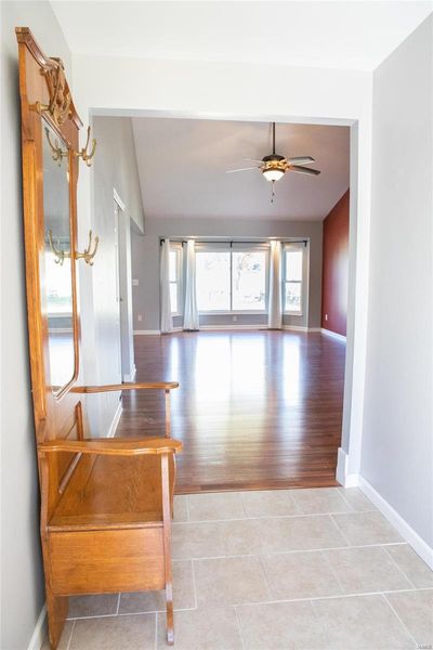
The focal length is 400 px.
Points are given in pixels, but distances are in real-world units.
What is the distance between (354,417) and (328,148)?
207 inches

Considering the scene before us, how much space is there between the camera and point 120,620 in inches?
59.7

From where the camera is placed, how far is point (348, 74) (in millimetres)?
2219

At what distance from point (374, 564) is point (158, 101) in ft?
8.05

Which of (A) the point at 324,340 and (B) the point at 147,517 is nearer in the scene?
(B) the point at 147,517

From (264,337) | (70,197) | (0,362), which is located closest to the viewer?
(0,362)

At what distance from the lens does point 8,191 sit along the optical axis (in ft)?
4.02

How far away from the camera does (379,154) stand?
7.20ft

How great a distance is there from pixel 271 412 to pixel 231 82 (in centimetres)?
275

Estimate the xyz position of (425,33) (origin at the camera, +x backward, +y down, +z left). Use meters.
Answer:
(-1.81, -1.30, -0.94)

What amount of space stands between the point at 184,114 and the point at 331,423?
2705 millimetres

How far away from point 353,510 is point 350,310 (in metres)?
1.13

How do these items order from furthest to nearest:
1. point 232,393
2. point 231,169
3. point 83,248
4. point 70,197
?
point 231,169 → point 232,393 → point 83,248 → point 70,197

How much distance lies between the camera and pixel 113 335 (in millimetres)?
3580

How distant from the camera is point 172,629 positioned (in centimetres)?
141

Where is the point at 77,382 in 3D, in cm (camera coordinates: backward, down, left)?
(-185, 27, 64)

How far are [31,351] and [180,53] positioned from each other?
5.52 feet

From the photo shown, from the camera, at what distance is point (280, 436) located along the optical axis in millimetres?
3266

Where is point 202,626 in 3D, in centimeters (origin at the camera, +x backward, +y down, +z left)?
(-148, 110, 5)

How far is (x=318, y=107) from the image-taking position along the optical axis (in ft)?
7.22

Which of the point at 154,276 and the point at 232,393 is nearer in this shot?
the point at 232,393

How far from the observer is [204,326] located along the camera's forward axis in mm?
9703

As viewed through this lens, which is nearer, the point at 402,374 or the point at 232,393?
the point at 402,374
